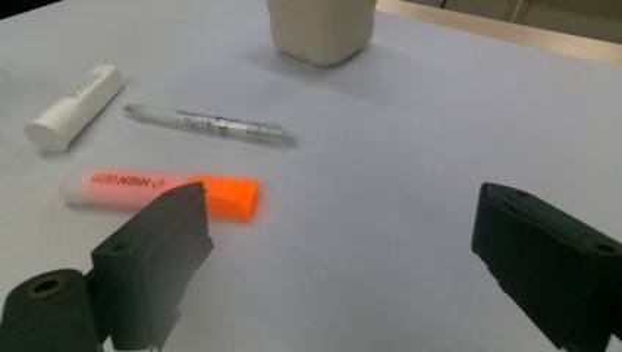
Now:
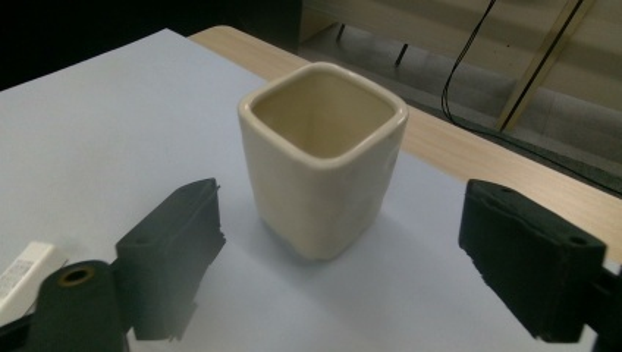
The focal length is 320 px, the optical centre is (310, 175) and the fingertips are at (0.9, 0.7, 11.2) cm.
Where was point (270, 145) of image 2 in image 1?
out of view
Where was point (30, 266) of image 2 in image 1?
[100, 75]
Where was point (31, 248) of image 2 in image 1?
[99, 68]
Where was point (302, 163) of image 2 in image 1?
out of view
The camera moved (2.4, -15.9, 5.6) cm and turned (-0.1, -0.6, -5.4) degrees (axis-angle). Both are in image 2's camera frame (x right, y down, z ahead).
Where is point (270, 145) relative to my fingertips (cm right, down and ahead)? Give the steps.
In image 1: out of view, so can't triangulate
Depth ≈ 17.3 cm
Right of the camera = (x - centre x) × depth / focal length = (270 - 310) × 17.3 / 320 = -2.2 cm
Down from the camera = (y - centre y) × depth / focal length = (145 - 175) × 17.3 / 320 = -1.6 cm
From the fingertips = (right, down, depth) - fingertips = (-2.2, -1.6, 17.3) - (0.9, 0.7, 11.2) = (-3.1, -2.3, 6.1) cm
Would closing now pinch that exact spot? no
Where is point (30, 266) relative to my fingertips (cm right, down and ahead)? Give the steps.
In image 1: (100, 75)
Lens distortion: small
With the camera's turn undone = (100, 75) rotated by (0.1, 0.6, 5.4) degrees = (115, 56)
Disparity in y = 56 - 266 = -210 px
Pixels from centre = 56 - 175 = -119 px
Depth = (focal length × move down - pixels from centre × move ahead) / disparity = (320 × (-15.9) - (-119) × 5.6) / (-210) = (-5088 - (-666.4)) / (-210) = -4421.6 / (-210) = 21.1 cm
Right of the camera ≈ -18.7 cm
Down from the camera ≈ 6.0 cm
From the fingertips = (right, down, depth) - fingertips = (-18.7, 6.0, 21.1) - (0.9, 0.7, 11.2) = (-19.6, 5.3, 9.9) cm
Would closing now pinch that exact spot? no
